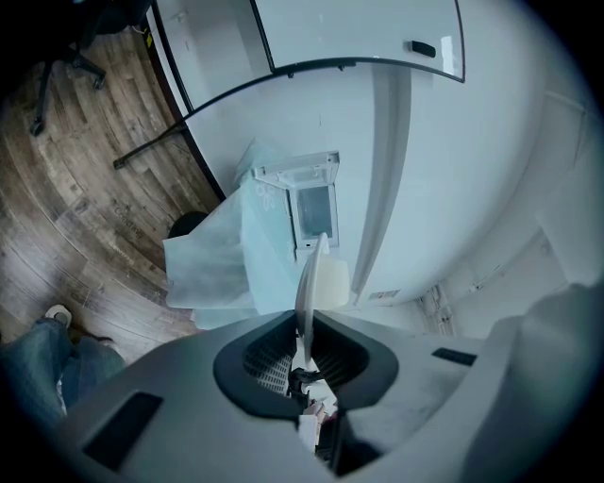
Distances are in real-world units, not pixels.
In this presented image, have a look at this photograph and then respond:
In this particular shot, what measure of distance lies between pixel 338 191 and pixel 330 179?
1.882 ft

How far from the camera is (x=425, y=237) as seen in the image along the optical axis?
1.221 meters

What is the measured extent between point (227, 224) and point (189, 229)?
0.705 meters

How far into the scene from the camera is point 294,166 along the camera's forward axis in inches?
14.26

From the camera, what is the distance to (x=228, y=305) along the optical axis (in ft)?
1.175

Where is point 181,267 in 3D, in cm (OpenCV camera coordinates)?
(-35.6, 7.7, 34.7)

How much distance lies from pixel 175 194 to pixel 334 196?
102.1 cm

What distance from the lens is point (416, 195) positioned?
890mm

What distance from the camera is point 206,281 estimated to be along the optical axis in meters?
0.354

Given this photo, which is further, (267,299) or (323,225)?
(323,225)

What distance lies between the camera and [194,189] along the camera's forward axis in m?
0.911

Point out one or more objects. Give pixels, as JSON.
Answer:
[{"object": "plate", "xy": [310, 284]}]

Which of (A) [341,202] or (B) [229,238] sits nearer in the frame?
(B) [229,238]

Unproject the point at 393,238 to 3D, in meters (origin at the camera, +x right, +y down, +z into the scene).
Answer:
(0.898, -0.033, 1.259)

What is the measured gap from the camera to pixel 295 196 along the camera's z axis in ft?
2.466

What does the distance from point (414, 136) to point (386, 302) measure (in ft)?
10.625

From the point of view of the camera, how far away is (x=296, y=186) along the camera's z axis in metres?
0.694

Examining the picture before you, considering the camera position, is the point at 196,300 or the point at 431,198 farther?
the point at 431,198
